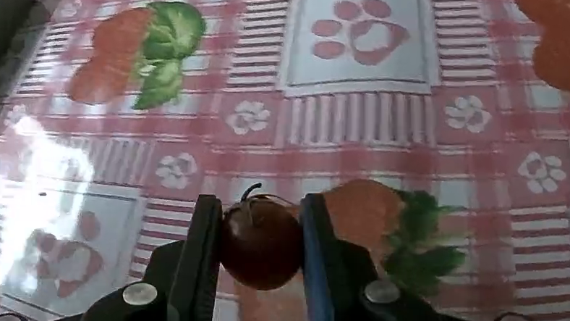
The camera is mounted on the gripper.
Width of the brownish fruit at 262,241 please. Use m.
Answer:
0.023
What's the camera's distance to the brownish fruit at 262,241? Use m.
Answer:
0.102
